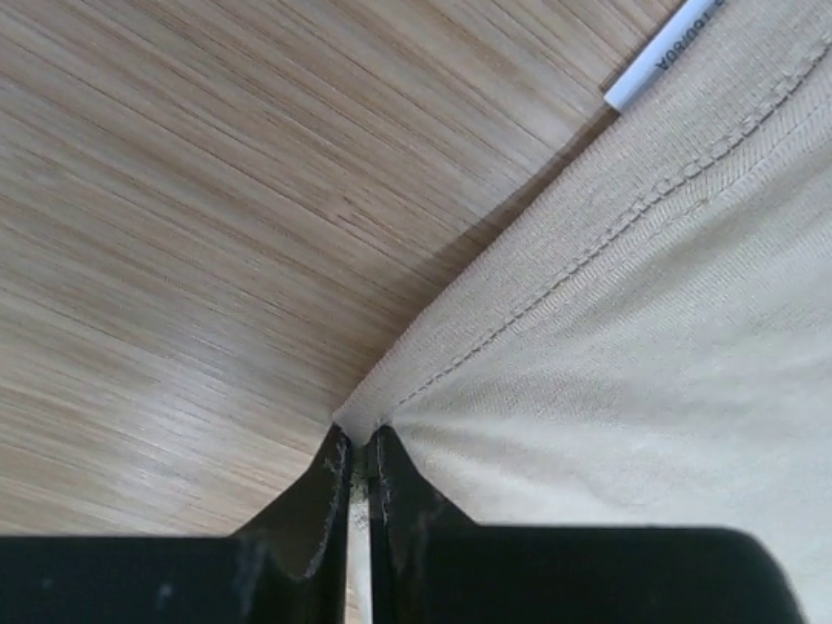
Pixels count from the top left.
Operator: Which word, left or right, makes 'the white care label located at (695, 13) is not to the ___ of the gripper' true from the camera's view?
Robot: left
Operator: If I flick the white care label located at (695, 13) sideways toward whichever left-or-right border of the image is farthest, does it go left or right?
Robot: left
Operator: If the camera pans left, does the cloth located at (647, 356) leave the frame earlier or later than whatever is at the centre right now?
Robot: earlier
